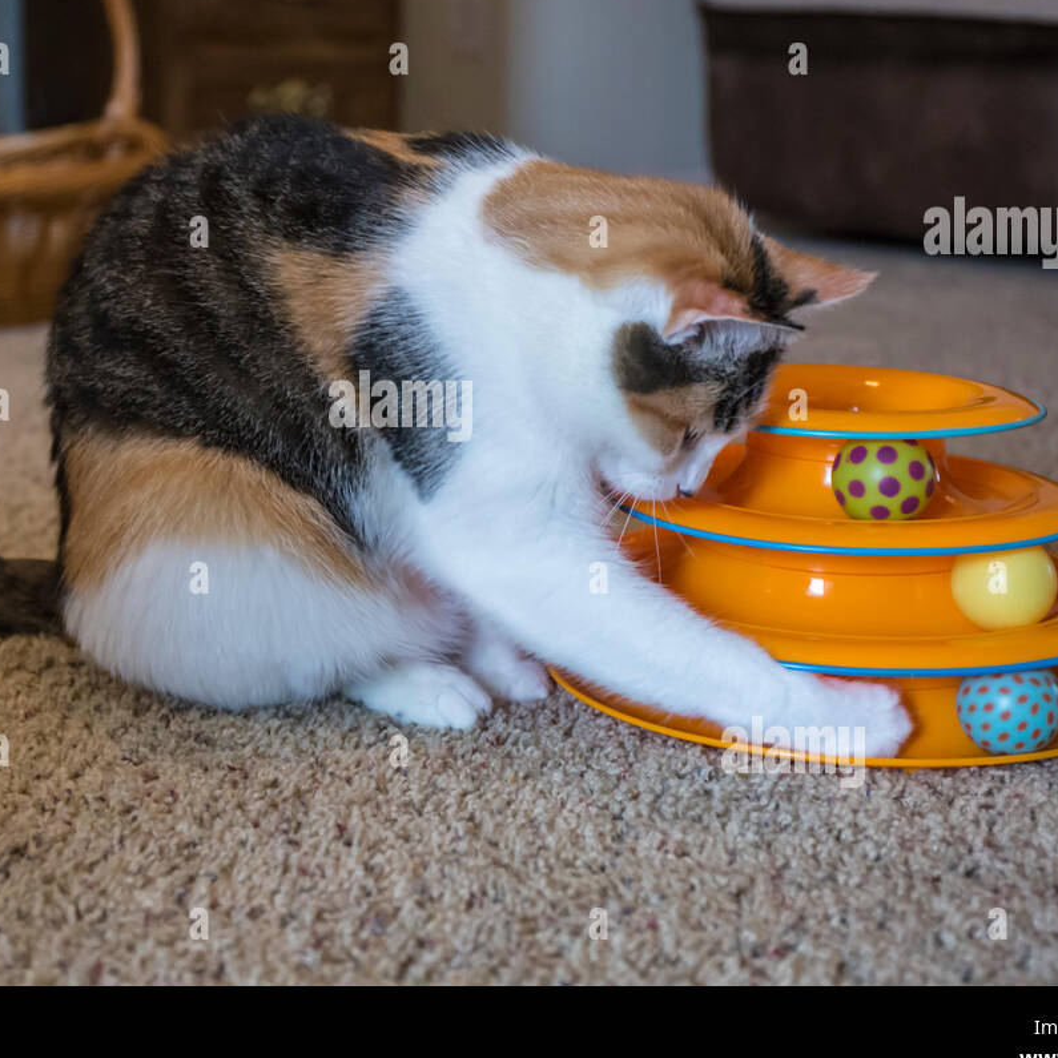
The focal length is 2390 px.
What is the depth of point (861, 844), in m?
0.91
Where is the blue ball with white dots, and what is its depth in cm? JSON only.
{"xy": [1010, 711], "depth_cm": 96.0}
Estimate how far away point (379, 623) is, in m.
1.02
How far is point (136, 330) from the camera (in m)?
1.03
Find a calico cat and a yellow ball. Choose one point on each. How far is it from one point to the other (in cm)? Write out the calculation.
Calico cat: pixel (353, 481), depth ≈ 101.0 cm
Yellow ball: pixel (1005, 587), depth ≈ 98.7 cm
Gap in the image plane ≈ 27.3 cm
Depth gap = 101.0 − 98.7 = 2.3 cm
Total distance = √(gap in the image plane² + depth gap²) = √(27.3² + 2.3²) = 27.4 cm
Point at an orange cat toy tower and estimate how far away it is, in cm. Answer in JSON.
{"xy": [896, 568], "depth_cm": 100.0}
